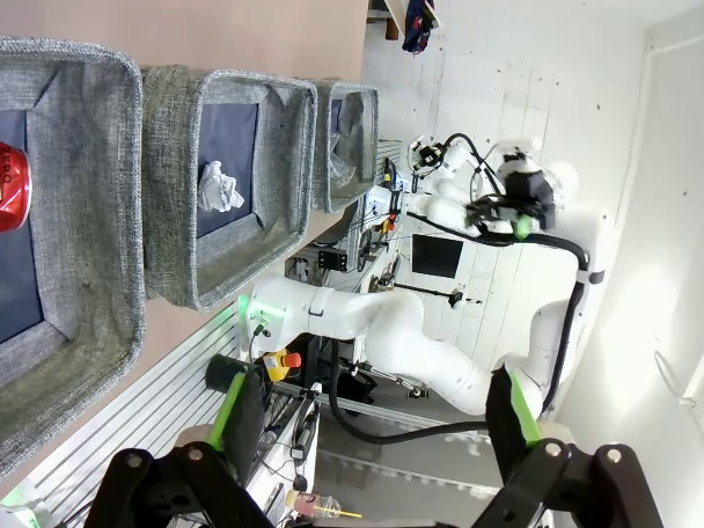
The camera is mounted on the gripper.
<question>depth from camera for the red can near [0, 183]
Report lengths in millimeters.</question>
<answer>175 millimeters.</answer>
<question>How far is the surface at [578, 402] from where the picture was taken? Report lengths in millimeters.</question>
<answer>3302 millimeters.</answer>
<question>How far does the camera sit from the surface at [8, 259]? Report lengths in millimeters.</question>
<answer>224 millimeters.</answer>
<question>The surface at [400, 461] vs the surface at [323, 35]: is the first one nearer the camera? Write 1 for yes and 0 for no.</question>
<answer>0</answer>
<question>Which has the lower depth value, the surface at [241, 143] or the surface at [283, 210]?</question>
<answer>The surface at [241, 143].</answer>
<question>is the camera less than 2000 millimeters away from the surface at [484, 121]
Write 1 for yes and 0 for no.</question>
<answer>0</answer>
